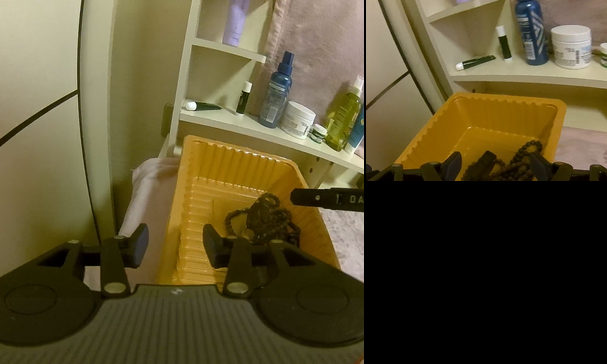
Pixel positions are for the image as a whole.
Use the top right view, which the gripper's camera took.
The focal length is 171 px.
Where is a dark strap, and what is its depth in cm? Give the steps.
Position in the image: (478, 175)
Edge pixels: (465, 170), (484, 180)
Apparent size = √((484 − 465)² + (180 − 170)²) = 21 px
Actual size ≈ 2.8 cm
Distance from the camera = focal length × actual size / apparent size = 171 × 2.8 / 21 = 22.8 cm
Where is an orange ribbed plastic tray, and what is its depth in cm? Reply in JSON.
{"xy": [473, 113], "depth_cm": 32.1}
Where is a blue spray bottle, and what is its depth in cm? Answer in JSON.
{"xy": [530, 22], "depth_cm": 22.7}
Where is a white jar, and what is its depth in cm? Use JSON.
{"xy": [571, 47], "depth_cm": 21.4}
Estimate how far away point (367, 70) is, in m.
0.349
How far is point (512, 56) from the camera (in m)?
0.322
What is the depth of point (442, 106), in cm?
30.3
